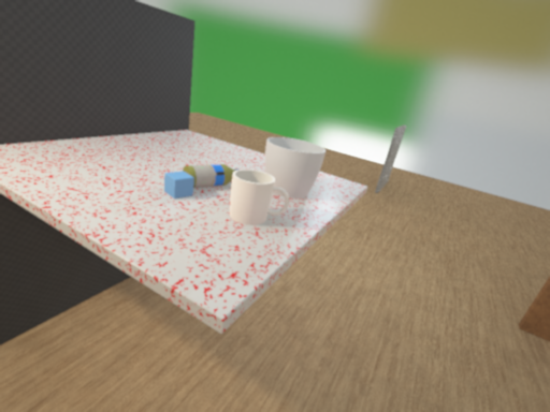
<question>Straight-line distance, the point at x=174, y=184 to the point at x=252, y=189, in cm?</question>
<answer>21.6</answer>
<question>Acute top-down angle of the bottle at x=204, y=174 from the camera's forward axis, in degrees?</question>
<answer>48</answer>
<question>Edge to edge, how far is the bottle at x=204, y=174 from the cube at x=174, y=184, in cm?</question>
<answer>0.9</answer>
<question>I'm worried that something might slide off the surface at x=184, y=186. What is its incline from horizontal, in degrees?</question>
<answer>90</answer>
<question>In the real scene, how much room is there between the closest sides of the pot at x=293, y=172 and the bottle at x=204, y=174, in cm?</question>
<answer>7.2</answer>
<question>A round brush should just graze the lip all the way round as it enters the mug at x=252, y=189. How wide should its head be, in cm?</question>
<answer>8.8</answer>
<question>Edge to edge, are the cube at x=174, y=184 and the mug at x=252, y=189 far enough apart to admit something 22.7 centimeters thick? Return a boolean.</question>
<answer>False</answer>
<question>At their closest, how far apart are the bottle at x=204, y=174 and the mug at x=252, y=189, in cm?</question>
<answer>12.8</answer>
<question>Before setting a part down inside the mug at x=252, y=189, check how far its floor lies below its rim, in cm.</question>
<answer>9.9</answer>
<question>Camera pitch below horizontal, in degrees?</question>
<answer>23</answer>
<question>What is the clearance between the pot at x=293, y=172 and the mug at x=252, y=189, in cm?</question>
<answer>12.0</answer>
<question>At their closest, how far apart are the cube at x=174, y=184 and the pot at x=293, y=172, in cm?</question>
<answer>22.4</answer>
